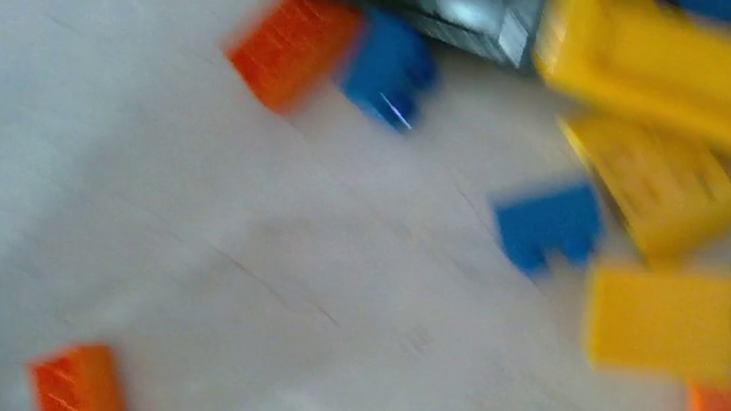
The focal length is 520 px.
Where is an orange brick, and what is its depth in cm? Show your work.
Pixel: (307, 30)
Opposite edges: (268, 14), (325, 73)
Size in pixels = √((325 - 268)² + (73 - 14)²) = 82 px
True size ≈ 3.4 cm
Depth = focal length × true size / size in pixels = 520 × 3.4 / 82 = 21.6 cm
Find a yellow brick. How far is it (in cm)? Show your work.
Pixel: (656, 320)
Opposite edges: (668, 373), (674, 271)
Size in pixels = √((674 - 668)² + (373 - 271)²) = 102 px
True size ≈ 3.0 cm
Depth = focal length × true size / size in pixels = 520 × 3.0 / 102 = 15.3 cm
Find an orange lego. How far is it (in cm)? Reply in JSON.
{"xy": [77, 386], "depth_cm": 24.2}
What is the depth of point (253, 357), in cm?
23.3
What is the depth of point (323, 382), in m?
0.220
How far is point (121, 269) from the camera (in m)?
0.264
